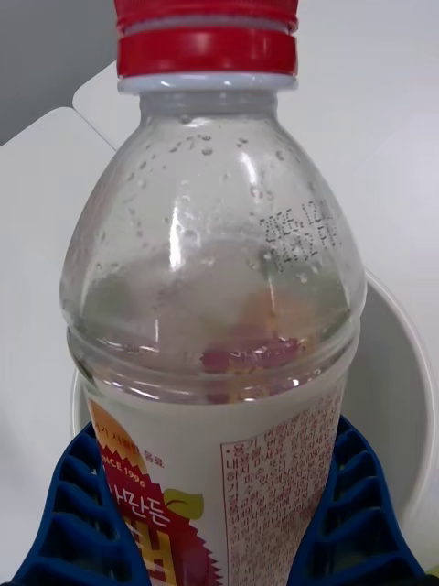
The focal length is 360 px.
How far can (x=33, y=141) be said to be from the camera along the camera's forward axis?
1.997 ft

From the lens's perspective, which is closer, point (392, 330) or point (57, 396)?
point (392, 330)

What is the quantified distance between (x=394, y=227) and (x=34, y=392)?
512 millimetres

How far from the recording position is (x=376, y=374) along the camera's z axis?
242 mm

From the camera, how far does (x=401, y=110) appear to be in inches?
20.49

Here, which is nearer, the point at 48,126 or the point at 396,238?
the point at 396,238

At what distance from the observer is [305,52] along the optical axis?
1.925ft

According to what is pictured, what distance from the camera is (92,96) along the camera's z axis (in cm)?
62.4

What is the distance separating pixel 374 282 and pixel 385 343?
4.1 cm

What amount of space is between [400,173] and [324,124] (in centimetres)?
13.5

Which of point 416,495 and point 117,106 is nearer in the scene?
point 416,495

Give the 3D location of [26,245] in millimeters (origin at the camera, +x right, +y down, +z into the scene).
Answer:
(-285, -75, 539)

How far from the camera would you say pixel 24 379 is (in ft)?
1.532

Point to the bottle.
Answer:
(216, 301)

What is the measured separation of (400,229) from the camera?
462mm

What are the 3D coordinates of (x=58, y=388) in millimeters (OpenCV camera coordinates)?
(-202, 119, 459)

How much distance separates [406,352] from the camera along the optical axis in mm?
204

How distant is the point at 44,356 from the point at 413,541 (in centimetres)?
47.3
